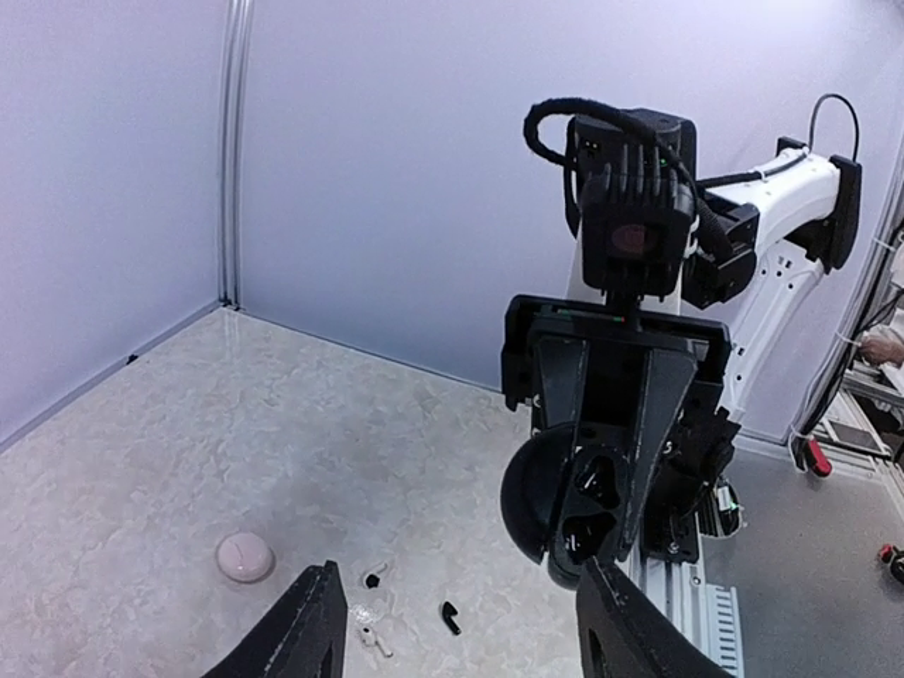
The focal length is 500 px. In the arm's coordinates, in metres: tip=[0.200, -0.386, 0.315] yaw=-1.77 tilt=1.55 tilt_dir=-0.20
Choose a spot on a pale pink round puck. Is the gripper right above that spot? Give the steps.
Pale pink round puck: pixel (243, 554)
Spot straight below the gripper: below the picture
Gap right in the picture ≈ -0.146 m
Gap up in the picture ≈ 0.199 m
Picture right, in the arm's axes = (cos(yaw), sin(yaw)) = (cos(-1.77), sin(-1.77)) = (-0.198, -0.980)
Picture up, in the arm's axes = (-sin(yaw), cos(yaw)) = (0.980, -0.198)
Move = gap right · picture right + gap up · picture up = -0.146 · (-0.198, -0.980) + 0.199 · (0.980, -0.198) = (0.224, 0.104) m
Goal = tip + move = (0.200, -0.386) + (0.224, 0.104) = (0.424, -0.282) m
Length of the move = √(0.224² + 0.104²) = 0.247 m
Lined up (within 0.02 m)? 0.247 ≥ 0.02, so no
